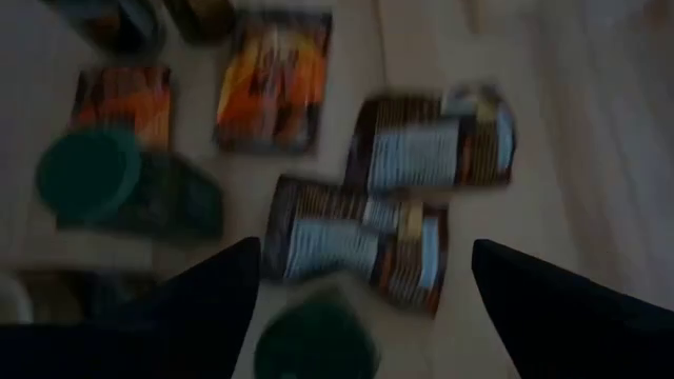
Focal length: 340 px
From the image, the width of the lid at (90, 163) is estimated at four centimetres.
